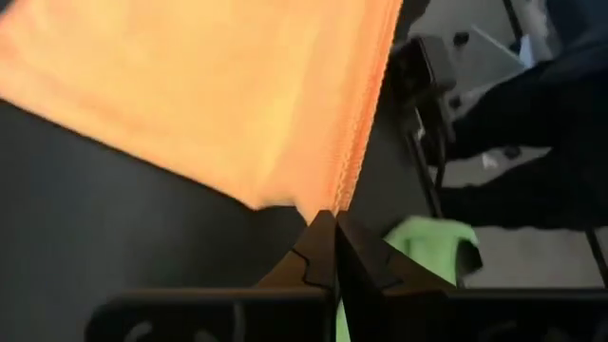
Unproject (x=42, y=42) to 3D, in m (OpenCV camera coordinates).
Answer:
(-0.154, -0.077, 0.177)

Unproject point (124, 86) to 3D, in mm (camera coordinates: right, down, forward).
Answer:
(-112, -54, 189)

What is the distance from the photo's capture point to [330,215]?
4.02 inches

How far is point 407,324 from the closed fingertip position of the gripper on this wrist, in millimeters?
62

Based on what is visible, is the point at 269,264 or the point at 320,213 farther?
the point at 269,264

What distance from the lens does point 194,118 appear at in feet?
0.66

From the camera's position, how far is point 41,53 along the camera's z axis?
176 millimetres

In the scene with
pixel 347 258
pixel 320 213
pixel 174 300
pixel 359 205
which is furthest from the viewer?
pixel 359 205

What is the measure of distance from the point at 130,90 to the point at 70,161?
0.176 ft

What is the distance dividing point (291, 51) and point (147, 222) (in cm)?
14.8

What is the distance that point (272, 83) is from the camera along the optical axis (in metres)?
0.22

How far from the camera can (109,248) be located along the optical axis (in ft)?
0.57

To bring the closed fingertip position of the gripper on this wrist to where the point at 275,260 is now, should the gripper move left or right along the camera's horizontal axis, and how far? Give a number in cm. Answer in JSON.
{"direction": "left", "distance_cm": 3.1}

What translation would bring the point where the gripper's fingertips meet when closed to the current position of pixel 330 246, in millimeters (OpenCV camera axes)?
(-4, -1, -32)

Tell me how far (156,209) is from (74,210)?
0.137ft

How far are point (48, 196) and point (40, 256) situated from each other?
0.105 ft

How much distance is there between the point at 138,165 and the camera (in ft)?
0.61

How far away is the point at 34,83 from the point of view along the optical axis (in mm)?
173

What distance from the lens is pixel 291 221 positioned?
21.0 cm

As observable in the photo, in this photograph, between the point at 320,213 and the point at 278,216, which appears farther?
the point at 278,216

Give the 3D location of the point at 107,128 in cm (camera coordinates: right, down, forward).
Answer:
(-11.9, -2.7, 18.2)

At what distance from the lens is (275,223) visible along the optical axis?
206 millimetres

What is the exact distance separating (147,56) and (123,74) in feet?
0.06

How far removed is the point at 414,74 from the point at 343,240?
20.6 centimetres

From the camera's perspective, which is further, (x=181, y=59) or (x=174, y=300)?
(x=181, y=59)

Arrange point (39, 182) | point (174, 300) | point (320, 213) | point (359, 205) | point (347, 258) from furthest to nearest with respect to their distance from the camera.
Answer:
1. point (359, 205)
2. point (39, 182)
3. point (320, 213)
4. point (347, 258)
5. point (174, 300)

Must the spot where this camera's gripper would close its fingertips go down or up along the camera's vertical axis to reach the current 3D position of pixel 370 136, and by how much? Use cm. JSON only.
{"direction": "up", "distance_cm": 4.9}
